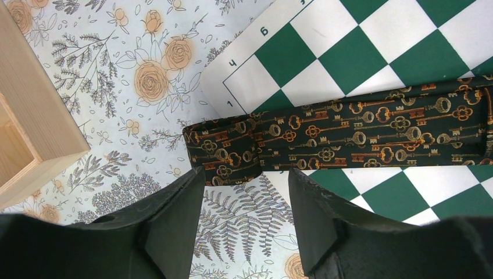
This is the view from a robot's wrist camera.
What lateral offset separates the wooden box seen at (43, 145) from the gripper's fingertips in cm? Approximately 19.7 cm left.
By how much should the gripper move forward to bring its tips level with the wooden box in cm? Approximately 7.1 cm.
